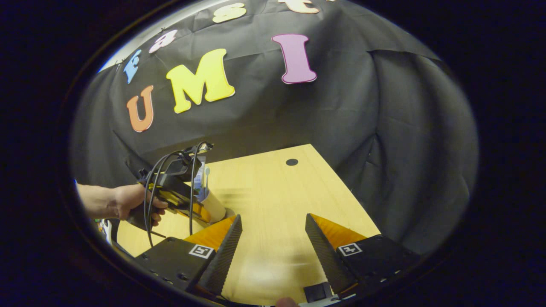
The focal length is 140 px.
**What depth does the camera see the surface at (362,134) at?**
63.9 cm

**depth check: the light wood-grain tabletop at (273,188) vs the pale cup at (212,207), which is farther**
the light wood-grain tabletop

**Estimate the distance from the camera to the surface at (217,215).**
32.9 cm

**please estimate depth for the surface at (258,108)**
57.7 cm

**Hey, which is nearer the camera, the surface at (294,196) or the surface at (228,91)?**
the surface at (294,196)

